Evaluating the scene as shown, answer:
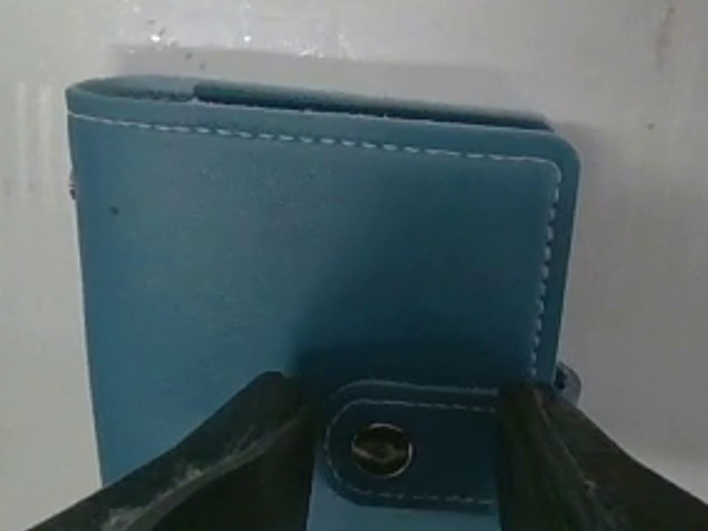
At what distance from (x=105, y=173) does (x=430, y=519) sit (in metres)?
0.074

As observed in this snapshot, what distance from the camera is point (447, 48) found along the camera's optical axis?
148 mm

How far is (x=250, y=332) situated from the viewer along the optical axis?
14.8 centimetres

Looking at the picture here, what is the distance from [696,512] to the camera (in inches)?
3.49

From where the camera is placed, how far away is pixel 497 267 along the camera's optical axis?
137mm

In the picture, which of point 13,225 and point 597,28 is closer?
point 597,28

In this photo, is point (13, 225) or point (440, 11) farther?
point (13, 225)

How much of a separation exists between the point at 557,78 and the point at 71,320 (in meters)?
0.096

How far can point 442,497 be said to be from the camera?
15.1 cm

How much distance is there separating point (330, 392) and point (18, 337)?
0.066 m

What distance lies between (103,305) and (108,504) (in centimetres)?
6.3

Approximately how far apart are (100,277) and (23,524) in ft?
0.248

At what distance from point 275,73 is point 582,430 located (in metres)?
0.075

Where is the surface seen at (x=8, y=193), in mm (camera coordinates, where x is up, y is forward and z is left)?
(12, 170, 58)

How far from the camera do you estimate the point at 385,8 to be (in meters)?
0.147

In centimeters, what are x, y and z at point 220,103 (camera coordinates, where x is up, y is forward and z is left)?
(2.2, 13.6, 1.8)

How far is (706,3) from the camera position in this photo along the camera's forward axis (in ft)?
0.456

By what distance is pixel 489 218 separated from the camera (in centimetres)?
13.5

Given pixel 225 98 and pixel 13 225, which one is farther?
pixel 13 225

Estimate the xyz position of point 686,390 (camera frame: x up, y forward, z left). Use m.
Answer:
(-0.022, 0.163, -0.058)

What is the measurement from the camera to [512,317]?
14.0 cm
